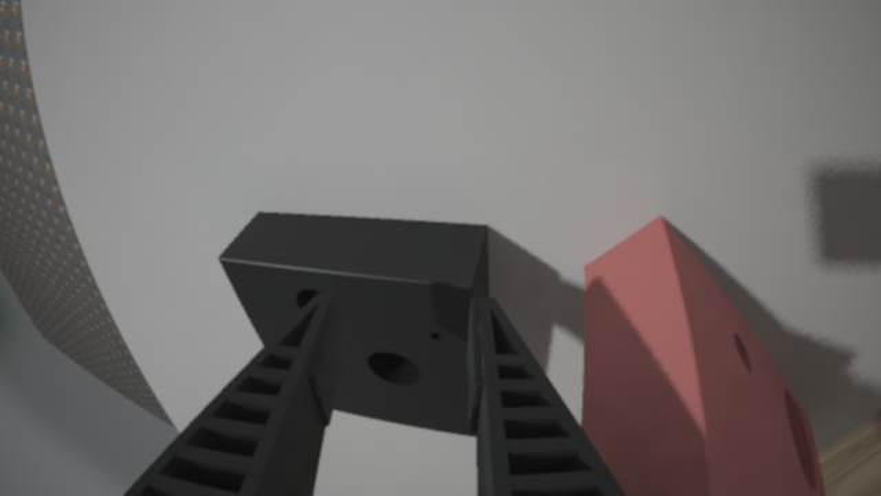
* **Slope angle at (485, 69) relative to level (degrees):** 0
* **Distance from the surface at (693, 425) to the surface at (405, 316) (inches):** 4
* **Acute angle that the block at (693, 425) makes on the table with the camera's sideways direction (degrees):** 38
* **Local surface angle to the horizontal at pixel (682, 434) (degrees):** 90
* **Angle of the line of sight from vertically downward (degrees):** 41
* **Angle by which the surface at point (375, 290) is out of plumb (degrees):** 90
